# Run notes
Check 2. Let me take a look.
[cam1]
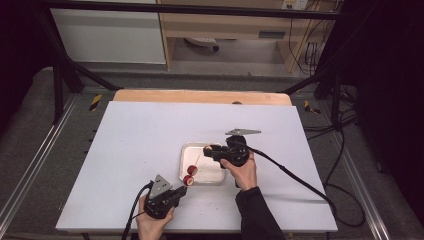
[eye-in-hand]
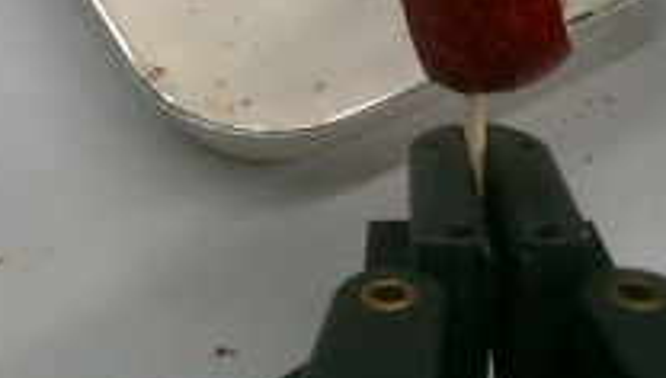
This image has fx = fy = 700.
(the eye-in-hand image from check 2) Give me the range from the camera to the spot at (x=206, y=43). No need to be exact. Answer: 166 mm
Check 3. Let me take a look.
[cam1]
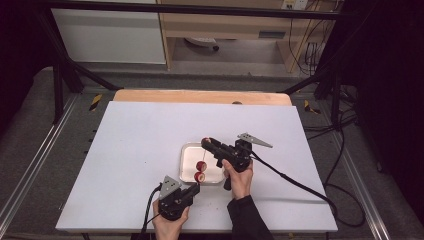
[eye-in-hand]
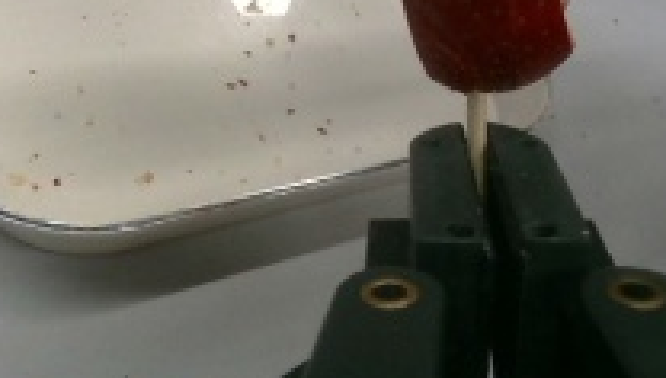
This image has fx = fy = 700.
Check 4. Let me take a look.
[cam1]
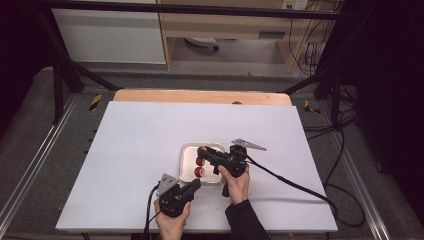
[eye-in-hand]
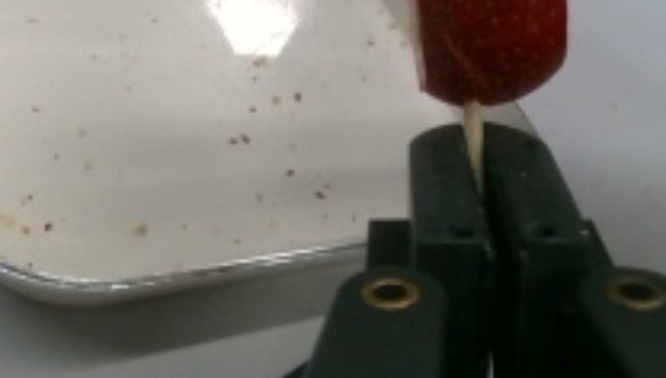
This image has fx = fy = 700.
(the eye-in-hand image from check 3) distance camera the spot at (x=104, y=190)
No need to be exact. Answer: 148 mm
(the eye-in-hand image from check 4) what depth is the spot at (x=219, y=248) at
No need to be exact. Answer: 154 mm
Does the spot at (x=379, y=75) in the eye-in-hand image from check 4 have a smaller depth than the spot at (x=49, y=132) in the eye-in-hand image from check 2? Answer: No
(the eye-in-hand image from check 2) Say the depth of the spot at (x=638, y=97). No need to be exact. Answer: 175 mm
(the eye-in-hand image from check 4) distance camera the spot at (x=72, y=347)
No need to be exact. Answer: 133 mm
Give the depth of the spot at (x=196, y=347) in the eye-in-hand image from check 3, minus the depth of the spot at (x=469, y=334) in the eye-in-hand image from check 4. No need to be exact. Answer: 59 mm
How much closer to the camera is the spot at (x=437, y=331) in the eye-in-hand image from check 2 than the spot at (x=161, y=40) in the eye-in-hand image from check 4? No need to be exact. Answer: 124 mm
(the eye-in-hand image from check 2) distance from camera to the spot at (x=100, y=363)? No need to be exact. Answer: 125 mm
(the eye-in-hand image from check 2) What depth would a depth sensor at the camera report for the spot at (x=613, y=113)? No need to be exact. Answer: 171 mm
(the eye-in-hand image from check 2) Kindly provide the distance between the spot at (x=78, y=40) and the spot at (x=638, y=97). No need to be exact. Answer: 140 mm
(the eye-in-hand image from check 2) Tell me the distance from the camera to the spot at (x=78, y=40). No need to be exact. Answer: 166 mm
